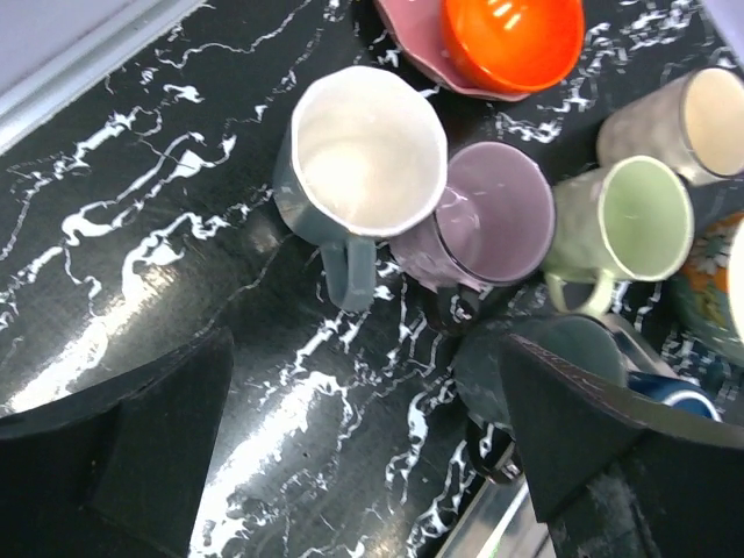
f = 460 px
To end up at the pale green mug near x=623, y=214, should the mauve mug near x=486, y=235 be nudged left or right?
right
Would the fingertips end up beyond the pale green mug near x=623, y=214 if the gripper moved forward exactly 8 cm?
no
